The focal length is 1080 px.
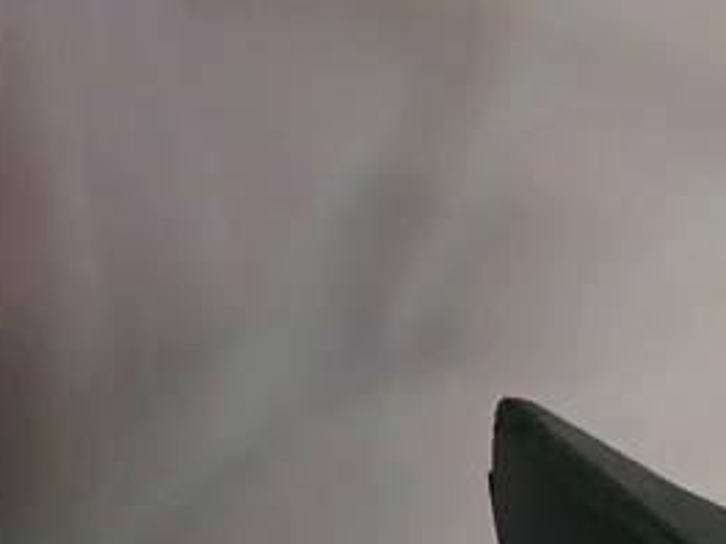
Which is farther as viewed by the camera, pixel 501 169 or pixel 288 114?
pixel 501 169

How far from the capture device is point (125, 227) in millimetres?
156

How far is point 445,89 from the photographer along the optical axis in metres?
0.18

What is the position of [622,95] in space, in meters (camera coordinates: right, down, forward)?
(0.046, -0.032, 0.201)

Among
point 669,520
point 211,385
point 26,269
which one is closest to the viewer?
point 669,520

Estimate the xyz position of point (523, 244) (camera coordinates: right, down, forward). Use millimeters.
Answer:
(28, -5, 200)

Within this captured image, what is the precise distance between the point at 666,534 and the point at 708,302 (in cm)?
14.2

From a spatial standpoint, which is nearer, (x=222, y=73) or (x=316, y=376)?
(x=222, y=73)

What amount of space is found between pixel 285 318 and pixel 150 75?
1.84 inches

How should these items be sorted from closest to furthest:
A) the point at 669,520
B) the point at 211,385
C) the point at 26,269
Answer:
the point at 669,520 < the point at 26,269 < the point at 211,385

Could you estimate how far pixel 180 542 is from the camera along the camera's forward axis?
0.614ft

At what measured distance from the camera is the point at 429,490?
0.21 metres

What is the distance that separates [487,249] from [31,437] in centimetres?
8.6

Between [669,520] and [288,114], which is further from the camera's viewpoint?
[288,114]

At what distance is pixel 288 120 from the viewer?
0.17 m

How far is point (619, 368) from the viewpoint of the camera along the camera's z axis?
0.746 ft

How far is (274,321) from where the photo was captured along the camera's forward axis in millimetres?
177

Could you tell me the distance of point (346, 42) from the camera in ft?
0.56

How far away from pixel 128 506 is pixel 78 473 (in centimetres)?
1.3

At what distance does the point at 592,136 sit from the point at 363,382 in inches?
2.37

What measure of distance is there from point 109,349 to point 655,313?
0.382ft

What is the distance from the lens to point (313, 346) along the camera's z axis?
0.18 meters

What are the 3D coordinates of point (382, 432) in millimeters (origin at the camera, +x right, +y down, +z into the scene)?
(3, 30, 202)
